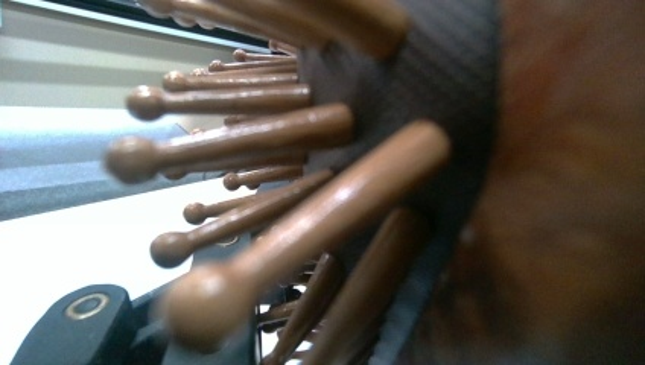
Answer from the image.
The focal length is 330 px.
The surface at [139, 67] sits 4.5 feet from the camera.
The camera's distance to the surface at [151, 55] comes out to 4.5 feet.
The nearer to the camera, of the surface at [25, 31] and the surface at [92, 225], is the surface at [92, 225].
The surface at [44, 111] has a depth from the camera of 4.1 feet.
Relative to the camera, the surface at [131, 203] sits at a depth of 1.4 feet.
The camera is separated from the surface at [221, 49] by 5.3 feet.
